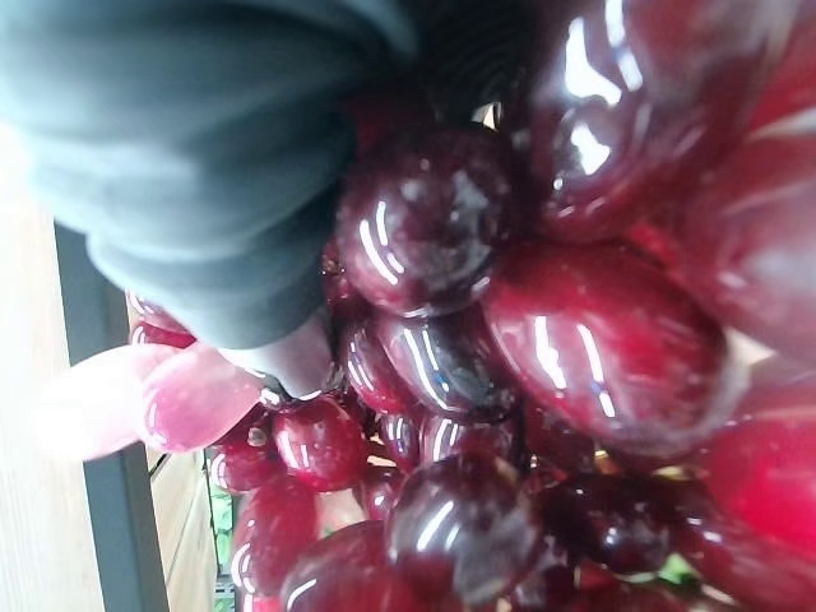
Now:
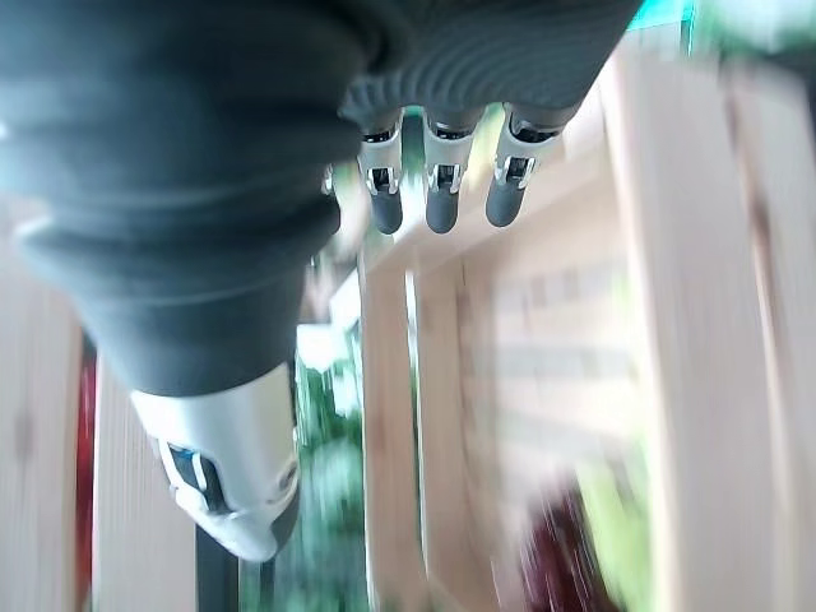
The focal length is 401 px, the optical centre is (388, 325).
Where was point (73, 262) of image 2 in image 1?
moved
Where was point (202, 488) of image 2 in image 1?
moved
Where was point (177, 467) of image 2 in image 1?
moved
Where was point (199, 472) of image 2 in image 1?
moved
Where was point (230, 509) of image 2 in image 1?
moved
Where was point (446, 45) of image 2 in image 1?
moved
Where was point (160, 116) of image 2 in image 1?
moved
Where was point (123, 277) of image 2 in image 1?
moved
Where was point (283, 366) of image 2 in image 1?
on the gripper
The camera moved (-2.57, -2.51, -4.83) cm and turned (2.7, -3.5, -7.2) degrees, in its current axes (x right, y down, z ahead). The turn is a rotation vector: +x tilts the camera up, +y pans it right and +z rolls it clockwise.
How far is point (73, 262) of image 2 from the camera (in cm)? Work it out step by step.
Same point in image 1: it moved, so can't triangulate
Depth ≈ 5.2 cm
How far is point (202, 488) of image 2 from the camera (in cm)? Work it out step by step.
Same point in image 1: it moved, so can't triangulate
Depth ≈ 7.9 cm
